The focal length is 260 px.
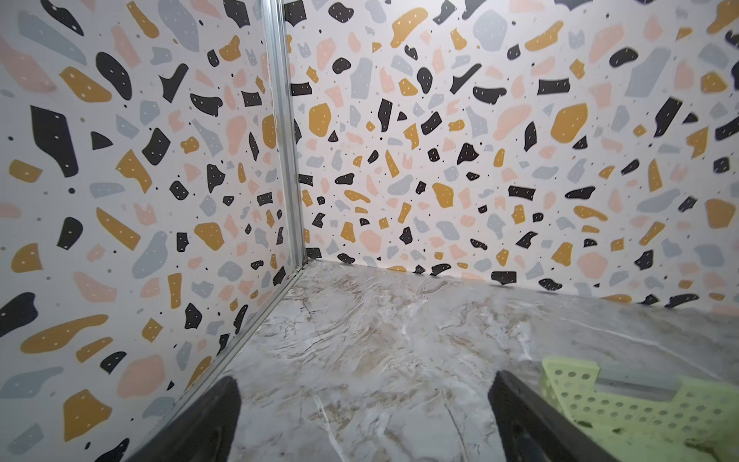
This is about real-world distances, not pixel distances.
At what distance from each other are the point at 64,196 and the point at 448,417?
0.483 meters

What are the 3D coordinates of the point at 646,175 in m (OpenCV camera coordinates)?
(0.531, -0.117, 0.489)

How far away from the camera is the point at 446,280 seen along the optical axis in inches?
23.78

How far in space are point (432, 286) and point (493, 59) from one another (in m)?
0.429

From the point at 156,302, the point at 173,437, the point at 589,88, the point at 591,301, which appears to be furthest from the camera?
the point at 591,301

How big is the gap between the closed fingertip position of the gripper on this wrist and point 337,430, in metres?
0.281

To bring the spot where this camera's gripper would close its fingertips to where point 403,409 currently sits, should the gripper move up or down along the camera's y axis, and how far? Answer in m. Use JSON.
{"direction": "down", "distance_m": 0.156}

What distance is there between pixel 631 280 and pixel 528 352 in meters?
0.348

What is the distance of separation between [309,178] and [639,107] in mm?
650

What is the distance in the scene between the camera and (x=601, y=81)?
454 millimetres

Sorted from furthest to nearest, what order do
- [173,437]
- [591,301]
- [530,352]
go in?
[591,301]
[530,352]
[173,437]

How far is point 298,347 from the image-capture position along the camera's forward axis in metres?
0.429

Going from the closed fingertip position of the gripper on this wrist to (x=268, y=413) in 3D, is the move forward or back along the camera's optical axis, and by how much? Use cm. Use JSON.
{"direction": "forward", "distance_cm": 24.1}

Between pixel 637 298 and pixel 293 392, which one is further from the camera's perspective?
pixel 637 298

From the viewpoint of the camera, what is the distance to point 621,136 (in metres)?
0.476

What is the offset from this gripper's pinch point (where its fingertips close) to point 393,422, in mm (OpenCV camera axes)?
(37, 162, 234)

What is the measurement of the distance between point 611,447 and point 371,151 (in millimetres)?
573

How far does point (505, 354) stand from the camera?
42.3 cm

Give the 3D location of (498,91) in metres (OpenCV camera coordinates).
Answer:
(0.254, -0.266, 0.491)

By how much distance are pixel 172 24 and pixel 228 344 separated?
477mm

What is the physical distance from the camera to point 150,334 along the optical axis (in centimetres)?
34.9

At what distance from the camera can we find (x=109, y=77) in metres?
0.282

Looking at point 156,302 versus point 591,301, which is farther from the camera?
point 591,301

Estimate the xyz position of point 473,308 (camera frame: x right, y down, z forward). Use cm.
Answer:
(21.9, 12.5, 52.1)

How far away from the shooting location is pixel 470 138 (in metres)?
0.531

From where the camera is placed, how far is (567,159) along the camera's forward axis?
50.8 centimetres

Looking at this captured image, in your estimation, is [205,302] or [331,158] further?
[331,158]
